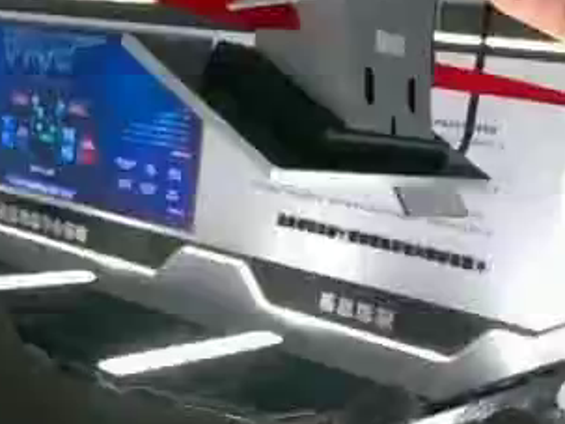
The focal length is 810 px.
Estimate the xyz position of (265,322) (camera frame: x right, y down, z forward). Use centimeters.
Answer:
(-8.1, 67.2, 505.6)

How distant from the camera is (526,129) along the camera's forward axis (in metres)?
4.09

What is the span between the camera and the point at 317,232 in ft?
16.19

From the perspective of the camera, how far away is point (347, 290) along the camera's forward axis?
479.4 centimetres

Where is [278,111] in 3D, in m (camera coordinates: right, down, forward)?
(0.001, -0.121, 1.017)

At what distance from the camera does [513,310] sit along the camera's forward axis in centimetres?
422.1

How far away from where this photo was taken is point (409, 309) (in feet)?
14.95

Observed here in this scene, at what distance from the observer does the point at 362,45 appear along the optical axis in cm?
106.1

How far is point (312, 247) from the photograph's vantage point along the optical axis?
16.265 feet

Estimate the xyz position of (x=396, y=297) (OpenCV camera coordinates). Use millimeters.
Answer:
(653, 490, 4598)

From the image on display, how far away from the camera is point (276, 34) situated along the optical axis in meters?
1.11

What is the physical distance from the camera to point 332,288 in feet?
15.93
